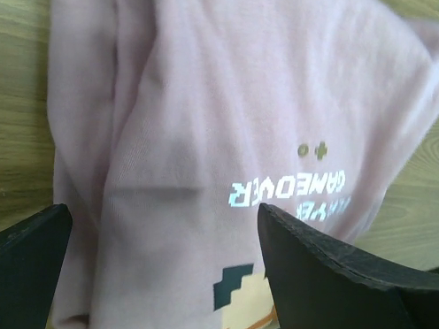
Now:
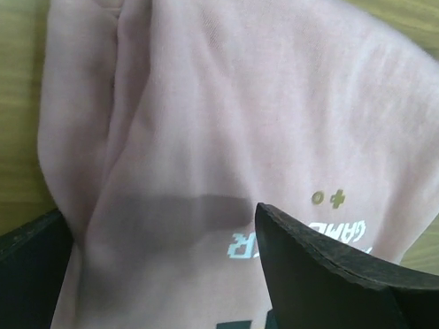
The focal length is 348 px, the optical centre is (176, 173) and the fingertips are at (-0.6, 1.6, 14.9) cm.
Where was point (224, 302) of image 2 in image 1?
[228, 248]
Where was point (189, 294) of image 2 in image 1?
[198, 241]
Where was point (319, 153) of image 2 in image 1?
[302, 108]
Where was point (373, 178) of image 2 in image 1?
[350, 130]
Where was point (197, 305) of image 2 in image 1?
[205, 251]
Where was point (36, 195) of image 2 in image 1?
[48, 140]
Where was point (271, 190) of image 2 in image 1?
[262, 144]
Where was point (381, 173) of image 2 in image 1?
[357, 126]
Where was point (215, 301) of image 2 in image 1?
[220, 247]
